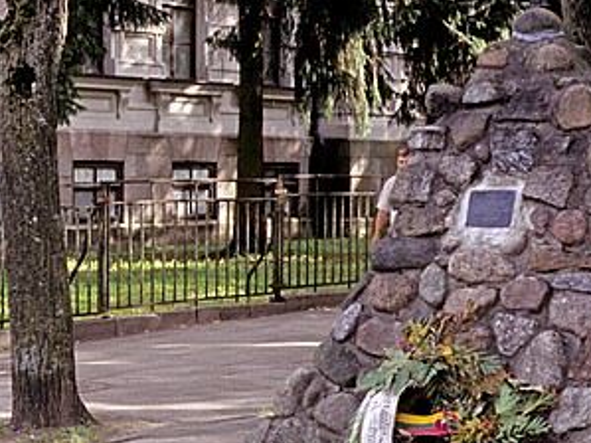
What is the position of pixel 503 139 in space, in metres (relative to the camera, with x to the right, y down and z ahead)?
(1.03, -0.41, 8.86)

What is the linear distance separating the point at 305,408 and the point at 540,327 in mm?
1301

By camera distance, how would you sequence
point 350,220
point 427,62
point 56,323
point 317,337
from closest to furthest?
1. point 56,323
2. point 317,337
3. point 350,220
4. point 427,62

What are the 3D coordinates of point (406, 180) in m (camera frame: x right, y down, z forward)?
(0.57, -0.21, 9.18)

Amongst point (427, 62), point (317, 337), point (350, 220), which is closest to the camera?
point (317, 337)

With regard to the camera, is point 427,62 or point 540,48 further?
point 427,62

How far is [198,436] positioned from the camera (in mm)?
13471

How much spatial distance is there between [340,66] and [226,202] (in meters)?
7.54

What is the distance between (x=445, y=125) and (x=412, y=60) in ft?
69.3

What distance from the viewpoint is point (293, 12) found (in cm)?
3013

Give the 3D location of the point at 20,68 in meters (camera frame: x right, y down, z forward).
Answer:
(-2.02, -1.13, 13.35)

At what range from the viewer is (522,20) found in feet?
30.7

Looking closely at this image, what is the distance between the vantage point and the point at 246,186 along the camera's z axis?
29.4 meters

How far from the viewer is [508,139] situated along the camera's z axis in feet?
29.0

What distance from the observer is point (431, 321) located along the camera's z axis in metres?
8.66

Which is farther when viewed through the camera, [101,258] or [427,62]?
[427,62]

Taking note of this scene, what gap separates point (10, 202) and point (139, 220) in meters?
8.53

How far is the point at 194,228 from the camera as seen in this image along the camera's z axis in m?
22.9

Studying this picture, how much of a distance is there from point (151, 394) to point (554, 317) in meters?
8.07

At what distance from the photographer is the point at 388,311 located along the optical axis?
29.2ft

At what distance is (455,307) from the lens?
8.67 m

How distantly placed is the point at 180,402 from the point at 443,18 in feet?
50.4

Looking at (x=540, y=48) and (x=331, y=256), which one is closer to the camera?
(x=540, y=48)
